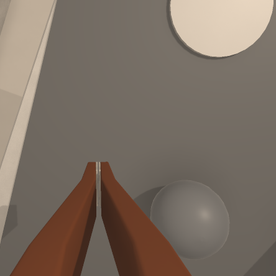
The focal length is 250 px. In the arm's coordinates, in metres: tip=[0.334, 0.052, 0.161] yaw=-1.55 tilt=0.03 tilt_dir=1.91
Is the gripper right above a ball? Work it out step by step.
Ball: pixel (191, 219)
Going straight down, the gripper lands at: (100, 143)
Gap right in the image ≈ 0.071 m
Gap up in the image ≈ -0.047 m
Image right, in the arm's axes = (cos(yaw), sin(yaw)) = (cos(-1.55), sin(-1.55)) = (0.021, -1.000)
Image up, in the arm's axes = (-sin(yaw), cos(yaw)) = (1.000, 0.021)
Move = gap right × image right + gap up × image up = 0.071 × (0.021, -1.000) + (-0.047) × (1.000, 0.021) = (-0.046, -0.072) m
New position = tip + move = (0.334, 0.052) + (-0.046, -0.072) = (0.288, -0.020) m
Distance to move = √((-0.046)² + (-0.072)²) = 0.085 m
Lined up (within 0.02 m)? 0.085 ≥ 0.02, so no
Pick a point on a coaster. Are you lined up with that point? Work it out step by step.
Coaster: pixel (221, 13)
Going straight down, the gripper lands at: (100, 143)
Gap right in the image ≈ 0.113 m
Gap up in the image ≈ 0.122 m
Image right, in the arm's axes = (cos(yaw), sin(yaw)) = (cos(-1.55), sin(-1.55)) = (0.021, -1.000)
Image up, in the arm's axes = (-sin(yaw), cos(yaw)) = (1.000, 0.021)
Move = gap right × image right + gap up × image up = 0.113 × (0.021, -1.000) + 0.122 × (1.000, 0.021) = (0.124, -0.110) m
New position = tip + move = (0.334, 0.052) + (0.124, -0.110) = (0.458, -0.058) m
Distance to move = √(0.124² + (-0.110)²) = 0.166 m
Lined up (within 0.02 m)? 0.166 ≥ 0.02, so no
